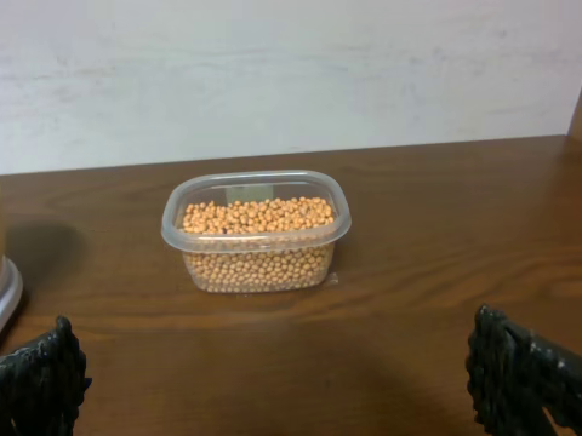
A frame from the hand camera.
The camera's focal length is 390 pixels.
Operator: Please compare pixel (228, 112) and pixel (143, 319) and say which is nearer to the camera. Answer in a sentence.
Robot: That's pixel (143, 319).
Operator: How far into the scene is pixel (87, 413), counting from the camera, in centimeters? Round it. Tell me briefly.
Robot: Looks like 25 cm.
Operator: What distance is pixel (7, 104) from the camera at, in centimeters? Round it. Tell me briefly.
Robot: Maybe 52 cm.
